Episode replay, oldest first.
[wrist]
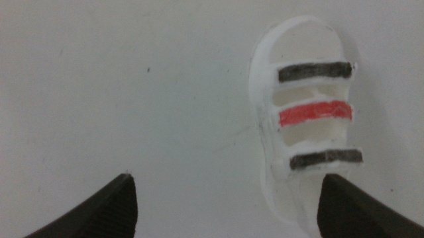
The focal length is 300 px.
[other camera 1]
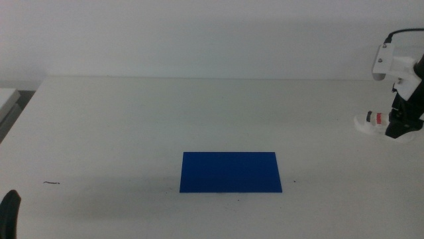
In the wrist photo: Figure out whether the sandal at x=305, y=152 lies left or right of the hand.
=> Right, that's it.
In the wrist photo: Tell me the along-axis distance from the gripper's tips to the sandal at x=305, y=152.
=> That'd be 5.3 centimetres.
